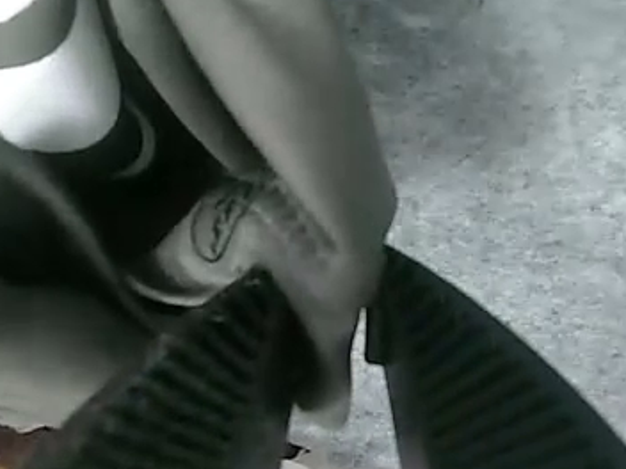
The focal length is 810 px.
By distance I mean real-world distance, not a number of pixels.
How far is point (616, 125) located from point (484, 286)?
0.060 metres

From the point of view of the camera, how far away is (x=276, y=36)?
107 millimetres

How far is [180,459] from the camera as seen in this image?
0.093 m

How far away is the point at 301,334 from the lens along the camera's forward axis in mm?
128

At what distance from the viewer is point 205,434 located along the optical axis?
3.83 inches

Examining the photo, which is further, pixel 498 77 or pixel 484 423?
pixel 498 77

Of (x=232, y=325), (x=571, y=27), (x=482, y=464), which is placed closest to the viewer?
(x=482, y=464)

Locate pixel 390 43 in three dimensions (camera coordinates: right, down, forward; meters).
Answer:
(0.016, -0.039, 0.163)

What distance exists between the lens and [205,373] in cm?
10.5

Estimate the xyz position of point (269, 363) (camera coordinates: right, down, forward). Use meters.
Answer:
(-0.006, 0.017, 0.111)

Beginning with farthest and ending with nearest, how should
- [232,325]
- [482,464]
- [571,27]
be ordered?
1. [571,27]
2. [232,325]
3. [482,464]

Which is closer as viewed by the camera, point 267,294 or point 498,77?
point 267,294

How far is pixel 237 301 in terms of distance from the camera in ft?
0.387

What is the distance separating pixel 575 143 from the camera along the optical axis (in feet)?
0.563

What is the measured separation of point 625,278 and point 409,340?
0.346ft

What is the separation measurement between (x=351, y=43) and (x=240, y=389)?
0.086 metres

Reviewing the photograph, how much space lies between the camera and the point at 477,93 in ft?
0.549

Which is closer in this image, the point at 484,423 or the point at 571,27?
the point at 484,423

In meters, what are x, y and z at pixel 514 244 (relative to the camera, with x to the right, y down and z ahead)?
(0.050, 0.003, 0.196)

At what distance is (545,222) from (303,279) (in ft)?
0.285

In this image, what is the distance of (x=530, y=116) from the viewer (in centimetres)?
16.9

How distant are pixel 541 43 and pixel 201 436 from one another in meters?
0.103

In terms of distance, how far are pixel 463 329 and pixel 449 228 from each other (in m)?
0.086
